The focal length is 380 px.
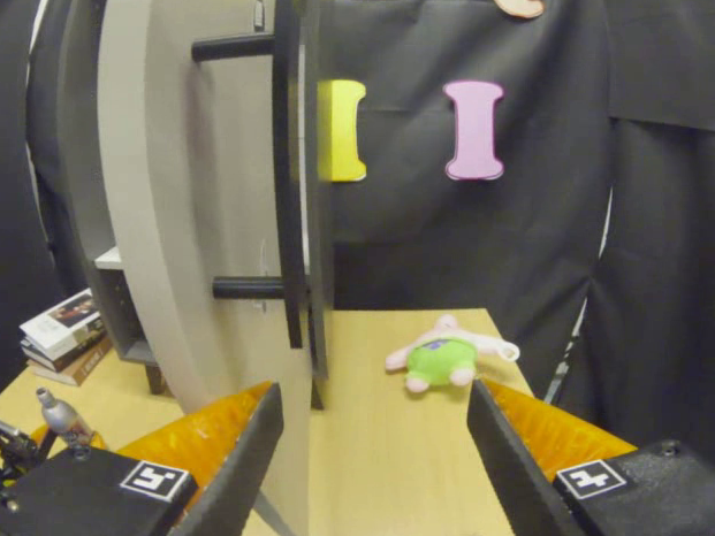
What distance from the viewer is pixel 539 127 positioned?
82.5 cm

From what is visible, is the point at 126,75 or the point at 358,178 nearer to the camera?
the point at 126,75

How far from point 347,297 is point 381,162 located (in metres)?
0.43

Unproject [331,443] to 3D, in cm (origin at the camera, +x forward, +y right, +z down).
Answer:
(51.9, -4.3, 31.2)

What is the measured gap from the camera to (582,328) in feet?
3.28

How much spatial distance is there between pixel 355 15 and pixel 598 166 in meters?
0.81

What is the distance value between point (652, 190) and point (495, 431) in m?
0.93

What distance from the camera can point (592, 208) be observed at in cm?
86.8

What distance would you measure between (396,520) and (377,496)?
53 millimetres

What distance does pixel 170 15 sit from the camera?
0.07 metres

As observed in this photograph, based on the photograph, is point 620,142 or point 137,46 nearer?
point 137,46

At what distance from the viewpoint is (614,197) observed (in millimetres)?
823

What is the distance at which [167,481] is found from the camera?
66 mm

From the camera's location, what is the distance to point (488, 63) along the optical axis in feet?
2.56

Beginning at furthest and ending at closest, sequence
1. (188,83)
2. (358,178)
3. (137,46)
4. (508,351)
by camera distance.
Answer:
(358,178), (508,351), (188,83), (137,46)

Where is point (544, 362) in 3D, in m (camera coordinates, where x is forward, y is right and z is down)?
(1.100, 0.623, 0.373)

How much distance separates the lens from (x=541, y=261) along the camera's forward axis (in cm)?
96.3

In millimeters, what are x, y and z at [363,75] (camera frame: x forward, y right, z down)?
(840, 11, -564)

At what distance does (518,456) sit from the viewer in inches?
3.37

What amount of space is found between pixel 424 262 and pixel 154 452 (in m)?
0.95

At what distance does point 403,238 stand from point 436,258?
0.11m

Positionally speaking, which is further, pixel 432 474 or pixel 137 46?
pixel 432 474

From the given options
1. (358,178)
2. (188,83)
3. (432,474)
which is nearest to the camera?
(188,83)
